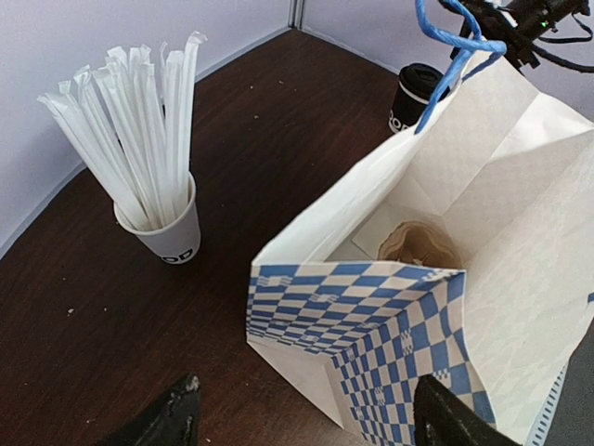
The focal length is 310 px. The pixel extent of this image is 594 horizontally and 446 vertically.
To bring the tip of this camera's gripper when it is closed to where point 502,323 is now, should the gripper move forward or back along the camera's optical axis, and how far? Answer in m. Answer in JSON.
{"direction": "forward", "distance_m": 0.072}

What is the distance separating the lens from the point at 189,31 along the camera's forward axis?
0.471m

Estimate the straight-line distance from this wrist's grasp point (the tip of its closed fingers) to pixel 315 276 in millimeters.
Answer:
41

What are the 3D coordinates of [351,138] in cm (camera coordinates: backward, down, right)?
(-50.1, -15.6, 7.7)

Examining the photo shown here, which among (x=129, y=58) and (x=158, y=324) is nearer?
(x=129, y=58)

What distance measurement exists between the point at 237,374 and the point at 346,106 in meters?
0.473

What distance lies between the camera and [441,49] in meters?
0.562

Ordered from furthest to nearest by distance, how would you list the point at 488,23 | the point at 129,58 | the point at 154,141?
the point at 488,23
the point at 154,141
the point at 129,58

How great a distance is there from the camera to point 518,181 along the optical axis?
0.255 m

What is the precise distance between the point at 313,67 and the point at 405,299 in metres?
0.597

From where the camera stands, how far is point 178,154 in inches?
10.93

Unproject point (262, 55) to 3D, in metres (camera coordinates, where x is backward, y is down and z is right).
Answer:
(-0.595, -0.381, -0.093)

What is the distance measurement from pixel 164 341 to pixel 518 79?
1.437 feet

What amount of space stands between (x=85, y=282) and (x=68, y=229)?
97 mm

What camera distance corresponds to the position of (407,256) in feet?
1.311

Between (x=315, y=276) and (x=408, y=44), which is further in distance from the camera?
(x=408, y=44)

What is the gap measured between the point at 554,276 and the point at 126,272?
1.414 ft

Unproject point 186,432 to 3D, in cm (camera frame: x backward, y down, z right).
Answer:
(-7.9, 6.2, -3.7)

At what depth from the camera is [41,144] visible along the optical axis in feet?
1.126

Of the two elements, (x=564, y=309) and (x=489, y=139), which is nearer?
(x=564, y=309)

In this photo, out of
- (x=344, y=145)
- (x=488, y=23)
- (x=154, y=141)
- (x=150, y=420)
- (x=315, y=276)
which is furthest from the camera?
(x=344, y=145)

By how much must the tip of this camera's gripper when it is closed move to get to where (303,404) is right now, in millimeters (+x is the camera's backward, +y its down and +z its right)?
(-219, 138, -3)

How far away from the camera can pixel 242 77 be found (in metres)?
0.549

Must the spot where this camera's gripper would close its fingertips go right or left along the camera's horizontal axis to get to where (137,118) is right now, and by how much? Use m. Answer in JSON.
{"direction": "left", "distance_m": 0.144}

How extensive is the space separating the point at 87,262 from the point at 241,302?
22.3 cm

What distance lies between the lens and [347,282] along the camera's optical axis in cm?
11.1

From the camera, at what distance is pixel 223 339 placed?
13.20 inches
